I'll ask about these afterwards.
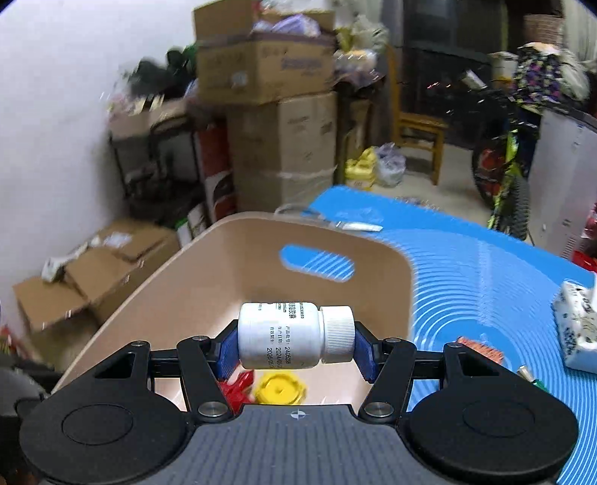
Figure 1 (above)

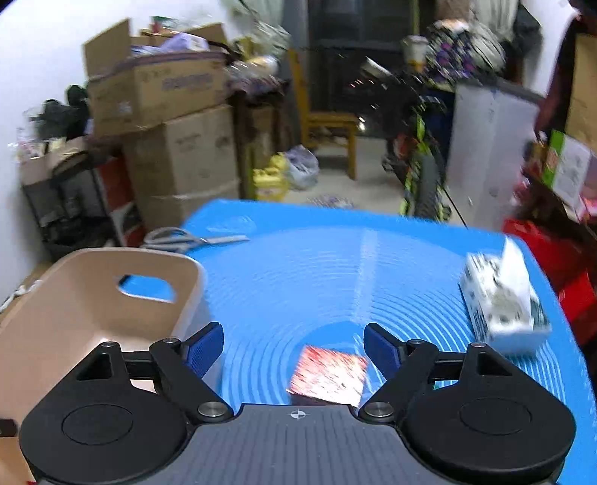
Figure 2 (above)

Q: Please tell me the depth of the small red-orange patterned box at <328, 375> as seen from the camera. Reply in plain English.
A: The small red-orange patterned box at <328, 375> sits 21.6cm from the camera.
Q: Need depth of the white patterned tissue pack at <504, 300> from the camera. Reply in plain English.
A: The white patterned tissue pack at <504, 300> appears at a camera distance of 24.8cm.
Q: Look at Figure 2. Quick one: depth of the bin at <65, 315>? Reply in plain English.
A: The camera is separated from the bin at <65, 315> by 23.2cm.
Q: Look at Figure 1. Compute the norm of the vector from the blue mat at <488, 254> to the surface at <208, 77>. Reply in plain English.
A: The surface at <208, 77> lies at a distance from the blue mat at <488, 254> of about 92.0cm.
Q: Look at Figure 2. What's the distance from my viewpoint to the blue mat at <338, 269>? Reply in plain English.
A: Along the camera's viewing axis, the blue mat at <338, 269> is 39.2cm out.
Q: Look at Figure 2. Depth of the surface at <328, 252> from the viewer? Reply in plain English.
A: The surface at <328, 252> appears at a camera distance of 42.8cm.
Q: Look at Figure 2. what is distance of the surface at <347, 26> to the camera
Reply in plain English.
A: Measured from the camera, the surface at <347, 26> is 223.3cm away.
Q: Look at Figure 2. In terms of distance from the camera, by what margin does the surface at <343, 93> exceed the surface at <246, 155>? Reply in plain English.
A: The offset in depth of the surface at <343, 93> relative to the surface at <246, 155> is 140.3cm.
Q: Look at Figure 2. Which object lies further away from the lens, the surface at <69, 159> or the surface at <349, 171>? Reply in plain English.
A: When the surface at <69, 159> and the surface at <349, 171> are compared by camera distance, the farther is the surface at <349, 171>.
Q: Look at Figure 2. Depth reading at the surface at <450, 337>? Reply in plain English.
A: Looking through the camera, the surface at <450, 337> is about 28.0cm away.
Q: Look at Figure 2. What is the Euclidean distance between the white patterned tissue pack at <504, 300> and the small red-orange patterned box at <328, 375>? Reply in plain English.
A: The vector from the white patterned tissue pack at <504, 300> to the small red-orange patterned box at <328, 375> has a length of 21.4cm.
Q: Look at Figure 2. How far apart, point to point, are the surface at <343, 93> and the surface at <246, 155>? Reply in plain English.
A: The estimated distance from the surface at <246, 155> to the surface at <343, 93> is 196.9cm.
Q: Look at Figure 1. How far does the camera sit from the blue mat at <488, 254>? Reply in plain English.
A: The camera is separated from the blue mat at <488, 254> by 42.1cm.
